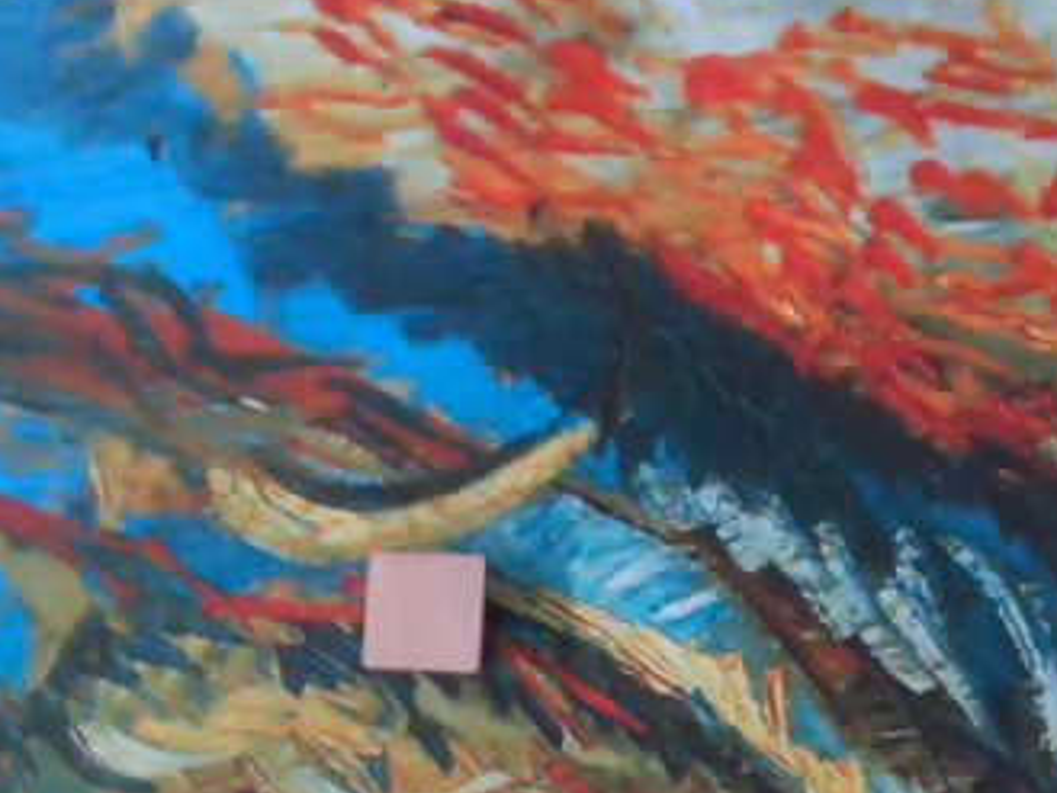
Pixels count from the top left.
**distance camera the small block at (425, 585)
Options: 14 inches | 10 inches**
14 inches

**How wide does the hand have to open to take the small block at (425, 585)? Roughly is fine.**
1 inch

